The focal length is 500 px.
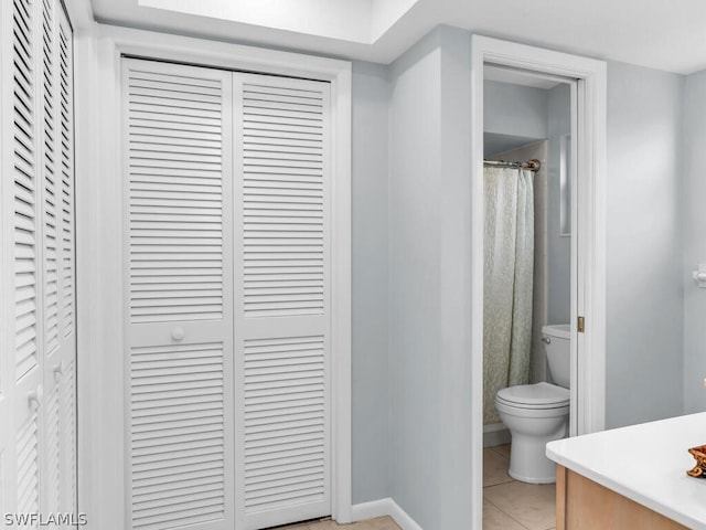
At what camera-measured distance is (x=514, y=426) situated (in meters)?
2.93

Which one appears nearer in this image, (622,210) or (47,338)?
(47,338)

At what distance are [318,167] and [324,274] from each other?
53 centimetres

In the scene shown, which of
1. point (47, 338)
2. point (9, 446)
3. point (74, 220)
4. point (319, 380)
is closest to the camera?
point (9, 446)

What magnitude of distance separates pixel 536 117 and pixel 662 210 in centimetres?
107

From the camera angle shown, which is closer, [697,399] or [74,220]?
[74,220]

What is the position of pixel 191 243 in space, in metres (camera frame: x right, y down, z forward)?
(-0.72, -0.10, 2.26)

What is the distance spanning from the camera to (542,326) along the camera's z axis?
11.5 feet

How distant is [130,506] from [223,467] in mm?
407

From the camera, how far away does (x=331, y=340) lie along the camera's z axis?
2494 millimetres

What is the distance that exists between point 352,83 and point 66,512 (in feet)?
7.03

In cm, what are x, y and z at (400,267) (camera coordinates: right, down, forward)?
(24, 1, 248)

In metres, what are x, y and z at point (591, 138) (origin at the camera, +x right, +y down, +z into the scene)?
(1.18, -0.62, 2.49)

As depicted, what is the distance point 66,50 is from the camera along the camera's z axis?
1841 millimetres

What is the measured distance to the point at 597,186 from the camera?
2496 mm

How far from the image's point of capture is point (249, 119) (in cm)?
235

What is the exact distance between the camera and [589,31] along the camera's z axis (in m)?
2.19

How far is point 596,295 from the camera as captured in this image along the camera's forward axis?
2498mm

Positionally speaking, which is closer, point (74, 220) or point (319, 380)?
point (74, 220)

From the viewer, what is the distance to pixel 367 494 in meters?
2.54

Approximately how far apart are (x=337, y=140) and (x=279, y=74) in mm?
412

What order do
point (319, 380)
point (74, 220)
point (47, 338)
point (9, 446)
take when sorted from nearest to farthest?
point (9, 446), point (47, 338), point (74, 220), point (319, 380)

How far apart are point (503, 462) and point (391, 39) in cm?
259
